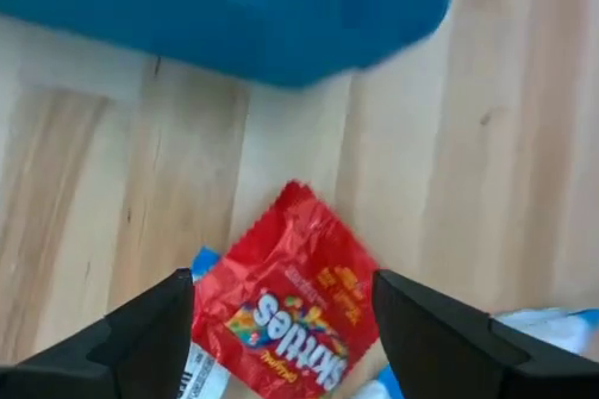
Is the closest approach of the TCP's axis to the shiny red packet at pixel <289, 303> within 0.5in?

no

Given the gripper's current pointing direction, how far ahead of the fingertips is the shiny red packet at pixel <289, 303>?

Roughly 2.9cm ahead of the tips.

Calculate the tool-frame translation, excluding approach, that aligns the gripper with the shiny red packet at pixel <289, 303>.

It's 0.5cm right and 2.4cm down in the gripper's frame.

